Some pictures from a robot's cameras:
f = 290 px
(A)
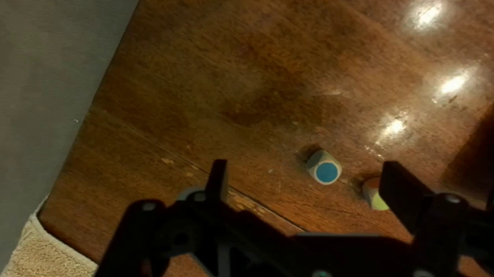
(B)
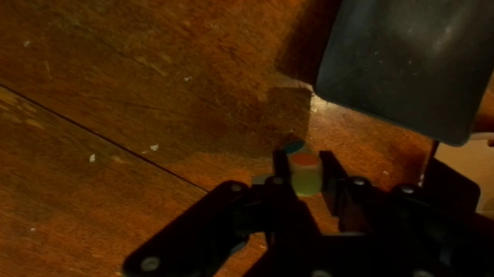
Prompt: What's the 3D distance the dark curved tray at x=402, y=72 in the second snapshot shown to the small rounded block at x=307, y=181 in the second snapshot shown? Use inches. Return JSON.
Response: {"value_in": 3.4}

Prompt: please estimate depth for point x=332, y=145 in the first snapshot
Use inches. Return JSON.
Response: {"value_in": 8.7}

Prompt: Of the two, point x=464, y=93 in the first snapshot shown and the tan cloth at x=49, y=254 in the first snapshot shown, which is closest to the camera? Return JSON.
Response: {"value": "point x=464, y=93 in the first snapshot shown"}

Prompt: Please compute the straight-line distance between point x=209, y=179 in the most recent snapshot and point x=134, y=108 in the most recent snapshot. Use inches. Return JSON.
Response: {"value_in": 2.6}

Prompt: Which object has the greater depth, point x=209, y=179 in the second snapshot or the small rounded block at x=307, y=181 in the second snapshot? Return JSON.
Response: {"value": "point x=209, y=179 in the second snapshot"}

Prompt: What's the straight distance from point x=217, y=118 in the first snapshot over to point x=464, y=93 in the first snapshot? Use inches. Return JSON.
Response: {"value_in": 7.1}

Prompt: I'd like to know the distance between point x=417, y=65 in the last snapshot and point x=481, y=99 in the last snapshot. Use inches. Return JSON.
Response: {"value_in": 1.6}

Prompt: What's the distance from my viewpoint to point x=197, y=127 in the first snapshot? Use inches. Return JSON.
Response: {"value_in": 8.8}

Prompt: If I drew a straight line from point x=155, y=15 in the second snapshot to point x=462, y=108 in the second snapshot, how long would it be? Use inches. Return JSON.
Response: {"value_in": 7.1}

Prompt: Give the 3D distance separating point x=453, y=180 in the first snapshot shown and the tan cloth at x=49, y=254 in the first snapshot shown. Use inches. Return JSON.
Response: {"value_in": 13.9}

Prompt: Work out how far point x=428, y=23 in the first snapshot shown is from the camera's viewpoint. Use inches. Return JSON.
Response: {"value_in": 7.6}

